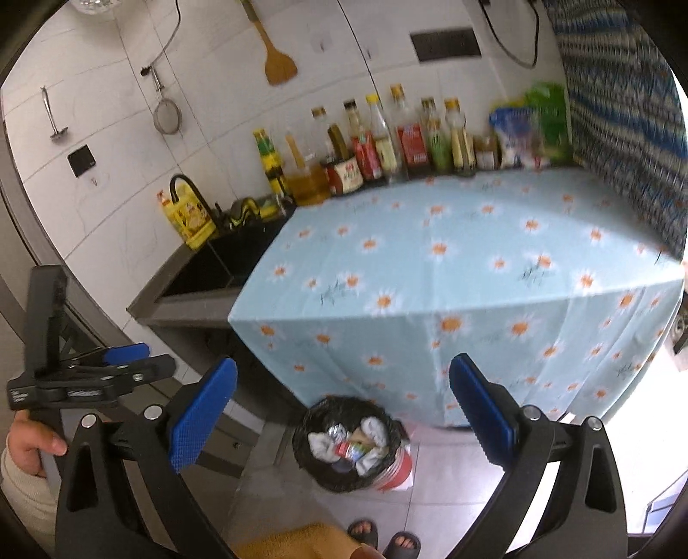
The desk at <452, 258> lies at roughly 37.8 cm from the camera.
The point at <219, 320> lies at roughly 48.0 cm from the camera.
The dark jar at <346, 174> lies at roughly 64.9 cm from the camera.
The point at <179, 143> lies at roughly 76.1 cm from the camera.
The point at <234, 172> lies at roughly 82.4 cm from the camera.
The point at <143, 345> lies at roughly 23.2 cm from the camera.
